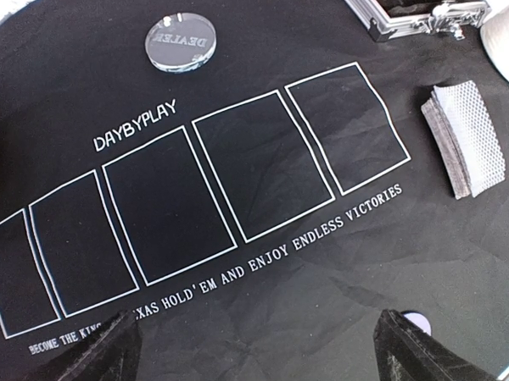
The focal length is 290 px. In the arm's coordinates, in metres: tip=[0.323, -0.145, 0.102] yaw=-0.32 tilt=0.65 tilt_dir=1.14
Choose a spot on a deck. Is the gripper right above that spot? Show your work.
Deck: at (466, 148)
Going straight down, the gripper lands at: (247, 288)
Error right in the image ≈ 0.175 m
Error up in the image ≈ 0.098 m
Image right, in the arm's axes = (cos(yaw), sin(yaw)) = (cos(-0.32), sin(-0.32)) = (0.949, -0.315)
Image up, in the arm's axes = (-sin(yaw), cos(yaw)) = (0.315, 0.949)
Move = error right × image right + error up × image up = 0.175 × (0.949, -0.315) + 0.098 × (0.315, 0.949) = (0.197, 0.038) m
Goal = tip + move = (0.323, -0.145) + (0.197, 0.038) = (0.520, -0.107) m
Distance to move = √(0.197² + 0.038²) = 0.201 m
Lined up (within 0.02 m)? 0.201 ≥ 0.02, so no
